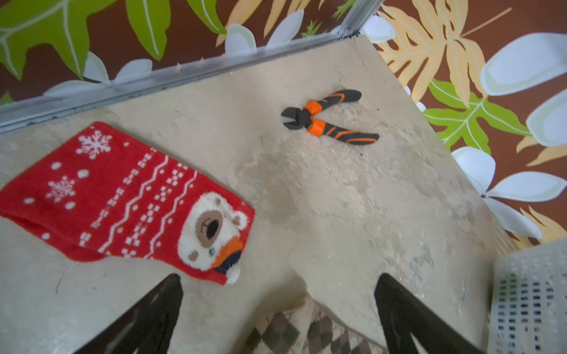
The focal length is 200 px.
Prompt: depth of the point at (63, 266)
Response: 139 mm

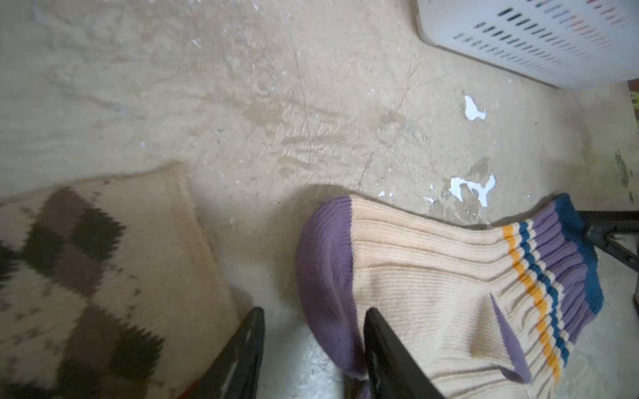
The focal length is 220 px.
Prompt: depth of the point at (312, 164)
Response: 119 mm

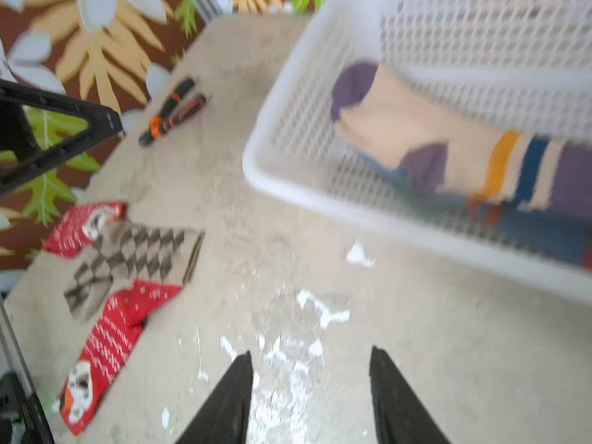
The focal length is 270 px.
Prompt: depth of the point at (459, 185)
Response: 230 mm

